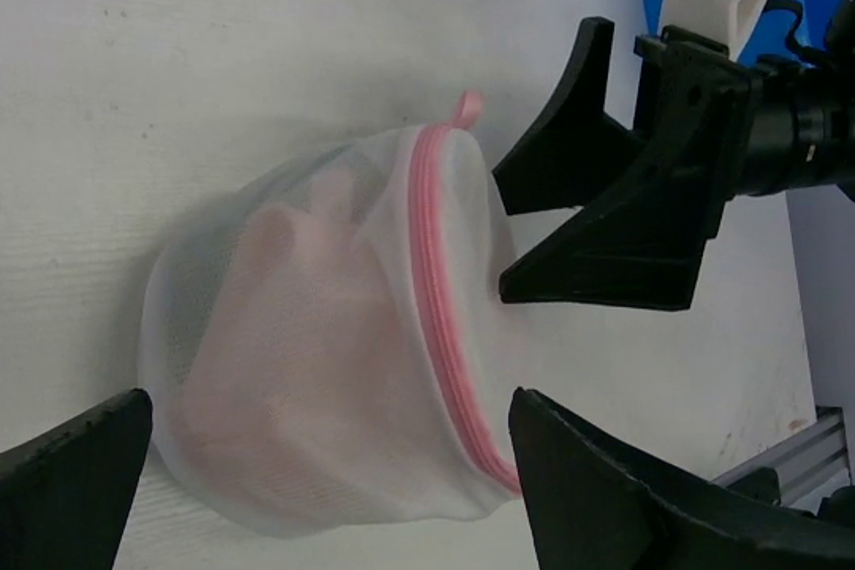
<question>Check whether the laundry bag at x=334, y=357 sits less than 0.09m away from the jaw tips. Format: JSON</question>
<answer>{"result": true}</answer>
